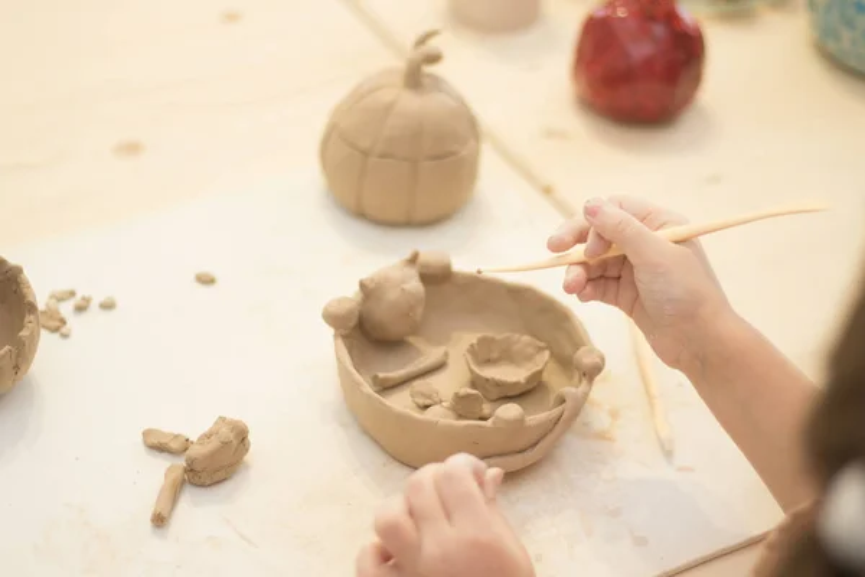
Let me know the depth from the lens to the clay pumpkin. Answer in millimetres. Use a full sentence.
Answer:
The clay pumpkin sits 848 mm from the camera.
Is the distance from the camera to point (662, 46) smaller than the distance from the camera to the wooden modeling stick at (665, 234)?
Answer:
no
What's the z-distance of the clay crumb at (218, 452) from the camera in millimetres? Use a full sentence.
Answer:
Relative to the camera, the clay crumb at (218, 452) sits at a depth of 721 mm.
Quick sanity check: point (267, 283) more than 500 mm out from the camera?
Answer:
yes
